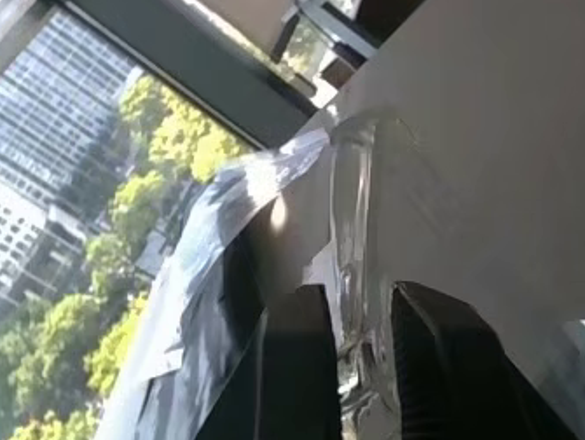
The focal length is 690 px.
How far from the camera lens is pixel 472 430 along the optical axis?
65 mm

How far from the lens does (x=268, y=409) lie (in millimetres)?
68

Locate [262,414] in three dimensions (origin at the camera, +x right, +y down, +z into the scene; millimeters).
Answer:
(-3, 19, 67)

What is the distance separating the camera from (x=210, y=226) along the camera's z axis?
64.4 cm

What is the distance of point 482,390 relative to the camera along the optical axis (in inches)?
2.73

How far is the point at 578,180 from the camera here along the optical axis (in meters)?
0.320

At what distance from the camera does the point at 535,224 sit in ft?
1.070

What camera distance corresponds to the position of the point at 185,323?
0.551 metres

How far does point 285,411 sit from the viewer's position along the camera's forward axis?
67 mm

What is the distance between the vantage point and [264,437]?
6.4cm
